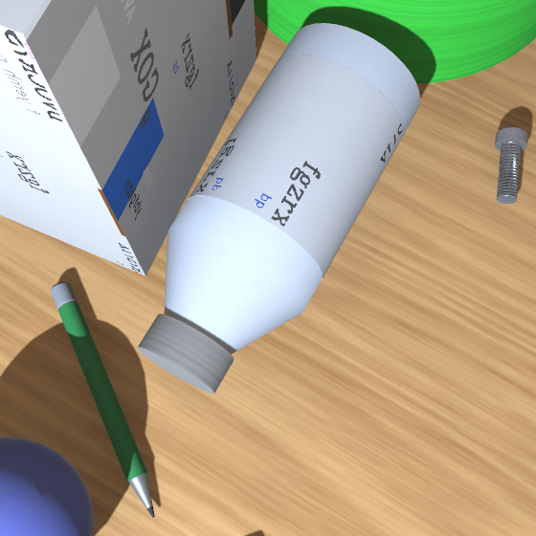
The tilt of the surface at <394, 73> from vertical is 53°.
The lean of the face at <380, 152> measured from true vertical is 24°.
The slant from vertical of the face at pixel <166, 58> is 0°.
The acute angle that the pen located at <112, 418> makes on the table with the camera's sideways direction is 65°.
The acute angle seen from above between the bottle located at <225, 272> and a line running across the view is 61°.
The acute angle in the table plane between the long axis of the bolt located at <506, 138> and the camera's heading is 12°.
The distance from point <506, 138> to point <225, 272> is 133 mm.
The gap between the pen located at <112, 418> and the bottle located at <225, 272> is 21 mm.
